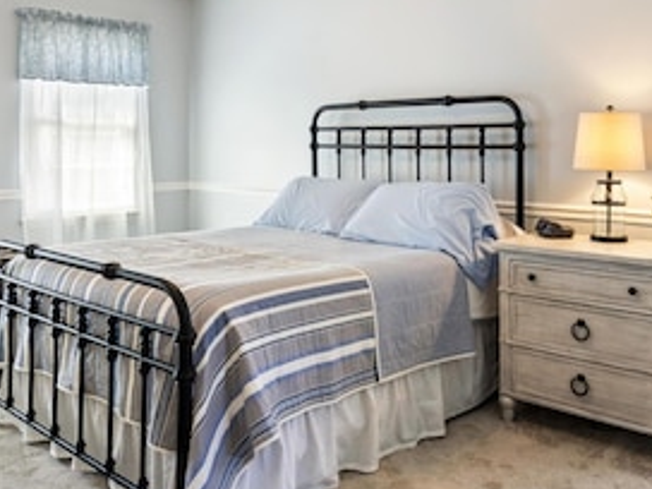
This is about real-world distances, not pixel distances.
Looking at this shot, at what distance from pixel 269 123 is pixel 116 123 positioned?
120cm

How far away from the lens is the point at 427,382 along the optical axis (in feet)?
11.0

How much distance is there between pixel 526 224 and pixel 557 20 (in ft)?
3.63

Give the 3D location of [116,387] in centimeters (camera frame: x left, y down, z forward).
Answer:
(77, 51, 274)

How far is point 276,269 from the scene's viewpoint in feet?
9.87

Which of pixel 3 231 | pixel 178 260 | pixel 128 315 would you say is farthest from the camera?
pixel 3 231

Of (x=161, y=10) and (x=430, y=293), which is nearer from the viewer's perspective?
(x=430, y=293)

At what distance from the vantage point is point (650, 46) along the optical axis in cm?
343

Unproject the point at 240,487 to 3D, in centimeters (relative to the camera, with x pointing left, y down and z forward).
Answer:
(28, 77, 248)

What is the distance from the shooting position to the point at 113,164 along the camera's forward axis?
218 inches

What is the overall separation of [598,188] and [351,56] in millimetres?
1894

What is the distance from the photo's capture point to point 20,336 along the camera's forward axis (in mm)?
3300

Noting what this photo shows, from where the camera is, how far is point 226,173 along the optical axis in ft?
19.0

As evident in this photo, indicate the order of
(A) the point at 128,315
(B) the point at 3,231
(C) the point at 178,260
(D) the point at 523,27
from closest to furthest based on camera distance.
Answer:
(A) the point at 128,315 < (C) the point at 178,260 < (D) the point at 523,27 < (B) the point at 3,231

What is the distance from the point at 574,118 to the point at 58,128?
3.56 m

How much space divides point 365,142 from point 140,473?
2683 mm

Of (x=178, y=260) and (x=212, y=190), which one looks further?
(x=212, y=190)

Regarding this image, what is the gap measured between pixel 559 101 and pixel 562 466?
1.82 m

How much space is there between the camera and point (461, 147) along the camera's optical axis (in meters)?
4.23

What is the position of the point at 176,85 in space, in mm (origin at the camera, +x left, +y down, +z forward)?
(1251, -1342, 5909)

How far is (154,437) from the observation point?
2.53 m

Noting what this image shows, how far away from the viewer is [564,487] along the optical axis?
9.50 feet
